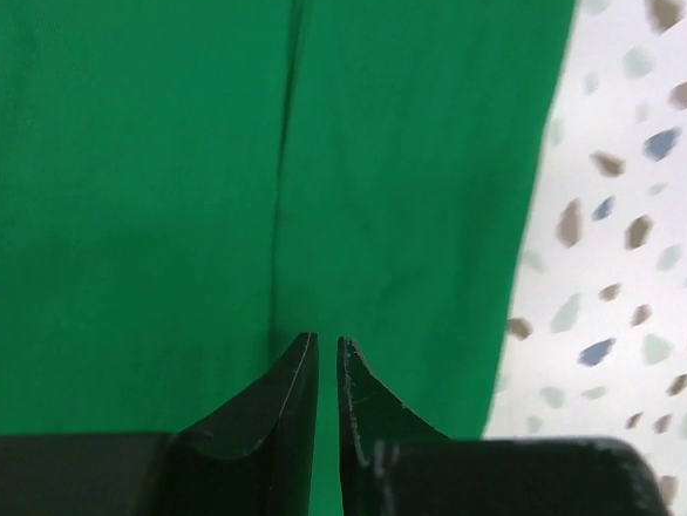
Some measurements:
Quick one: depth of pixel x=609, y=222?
8.2 in
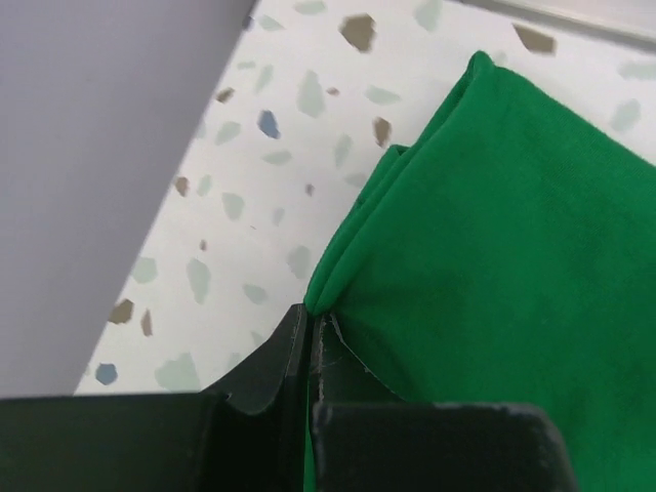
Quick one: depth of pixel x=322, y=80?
7.2 in
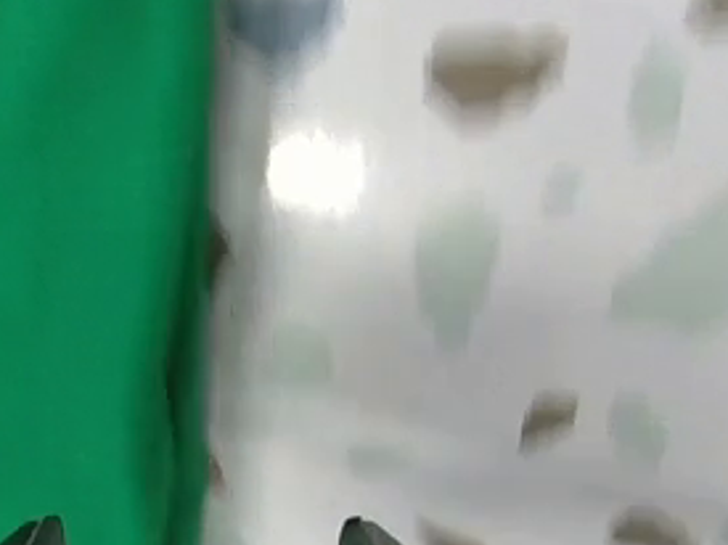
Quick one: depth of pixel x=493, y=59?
6.1 in
